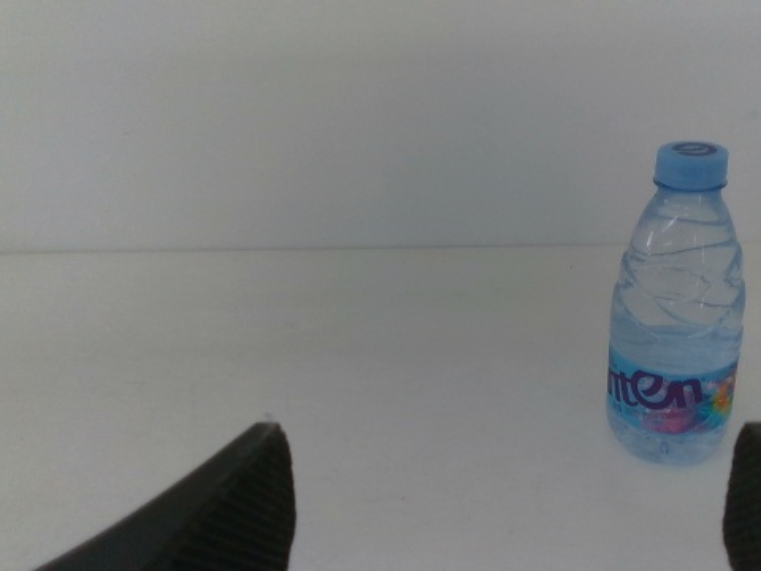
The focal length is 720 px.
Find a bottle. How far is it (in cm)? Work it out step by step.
Pixel: (679, 292)
Edge pixels: (664, 461), (692, 142)
Span in pixels = √((692 − 664)² + (461 − 142)²) = 320 px
True span ≈ 16.2 cm
Depth = focal length × true span ÷ span in pixels = 720 × 16.2 ÷ 320 = 36.5 cm
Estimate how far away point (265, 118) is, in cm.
59.9
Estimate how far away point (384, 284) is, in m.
0.58
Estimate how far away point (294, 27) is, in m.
0.56
